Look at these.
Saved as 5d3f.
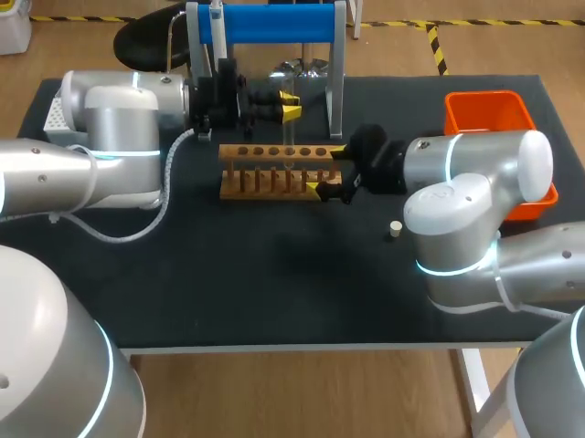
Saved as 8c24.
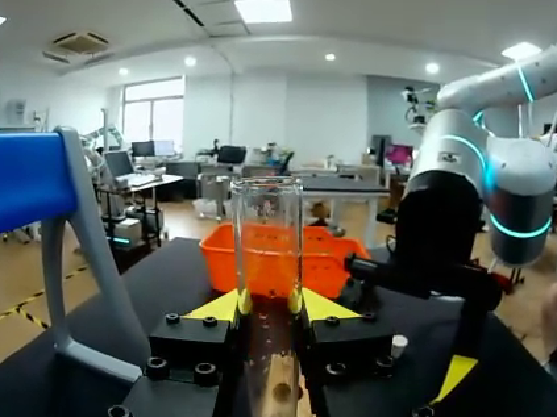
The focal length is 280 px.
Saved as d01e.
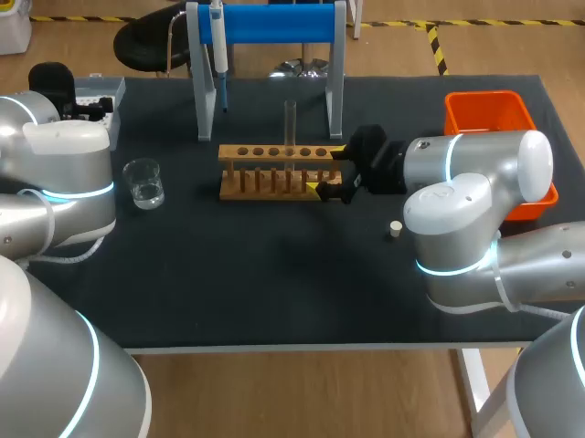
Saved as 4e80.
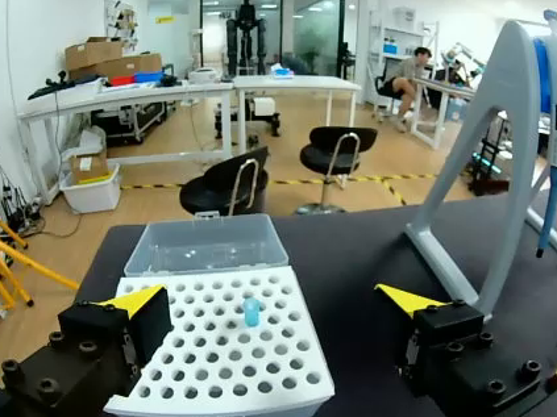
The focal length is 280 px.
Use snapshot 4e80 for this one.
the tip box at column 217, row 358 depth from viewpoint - 0.14 metres
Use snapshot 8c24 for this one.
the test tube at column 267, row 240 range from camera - 0.09 metres
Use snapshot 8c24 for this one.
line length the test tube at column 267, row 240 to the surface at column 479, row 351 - 0.40 metres
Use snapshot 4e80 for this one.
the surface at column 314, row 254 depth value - 0.31 metres
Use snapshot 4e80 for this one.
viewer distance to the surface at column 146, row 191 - 1.87 metres
